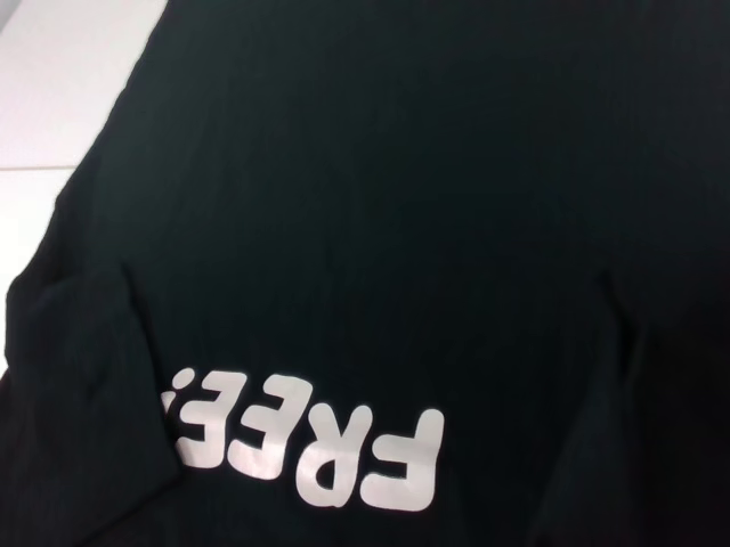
Query: How far away does point (438, 496) sit from the point where this was shot? Measure in cm.
Result: 29.7
Query: Point (110, 22) is further than point (575, 235) by how much? Measure in cm.
Result: 33.9
Query: What is the true 3D distance from point (110, 22) to point (438, 496)? Measure in cm.
Result: 58.2
Query: Measure the straight-line distance from point (446, 82) to point (358, 59). Measure in cm.
Result: 7.9
